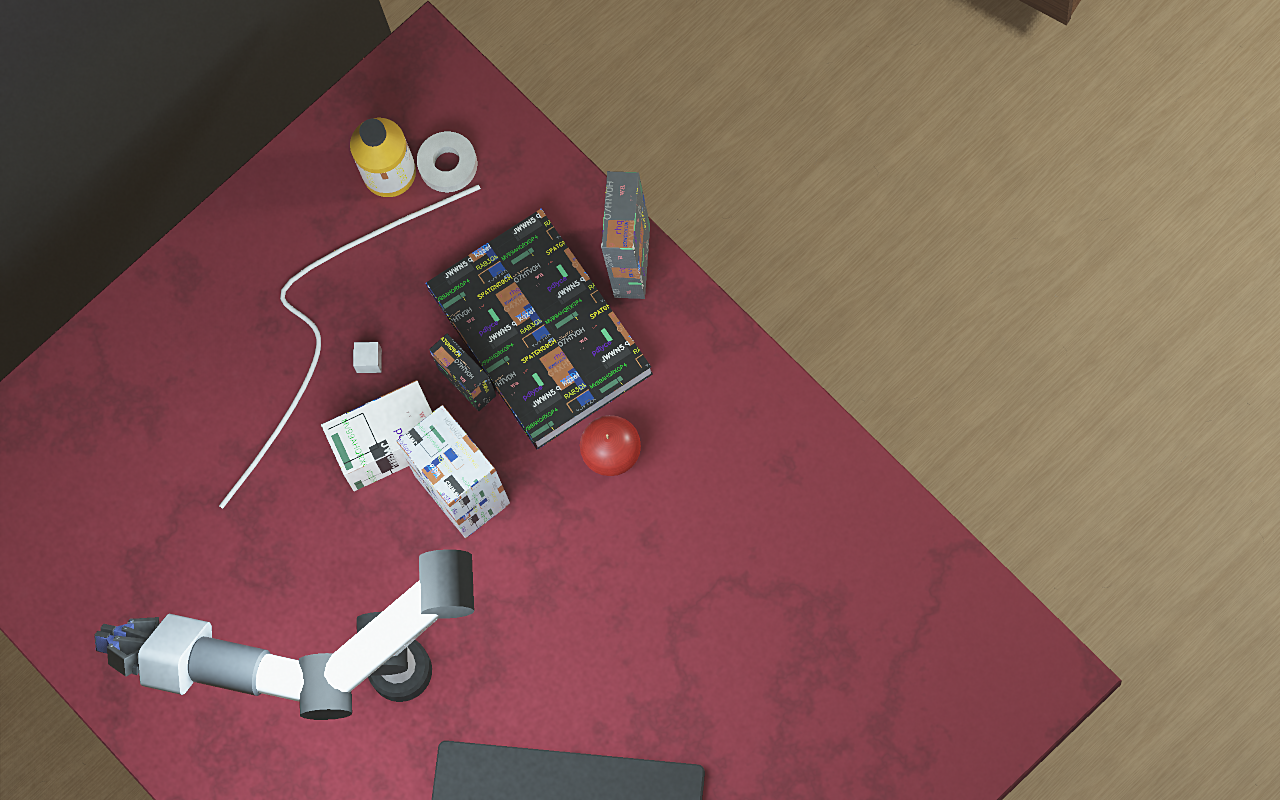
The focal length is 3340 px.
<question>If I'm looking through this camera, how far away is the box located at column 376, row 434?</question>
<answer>Roughly 12.6 ft</answer>
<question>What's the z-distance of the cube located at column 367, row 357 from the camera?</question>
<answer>Roughly 12.8 ft</answer>
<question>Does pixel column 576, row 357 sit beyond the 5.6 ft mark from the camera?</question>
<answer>Yes</answer>
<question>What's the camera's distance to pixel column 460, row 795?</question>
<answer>Roughly 12.4 ft</answer>
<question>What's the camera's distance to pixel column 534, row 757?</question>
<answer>Roughly 12.4 ft</answer>
